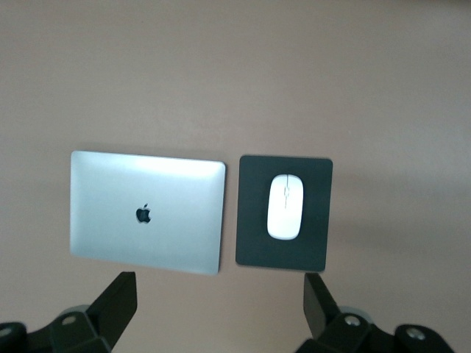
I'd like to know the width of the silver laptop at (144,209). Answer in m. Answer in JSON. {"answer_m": 0.213}
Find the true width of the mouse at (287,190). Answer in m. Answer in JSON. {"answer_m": 0.059}
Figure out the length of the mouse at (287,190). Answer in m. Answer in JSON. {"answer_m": 0.116}
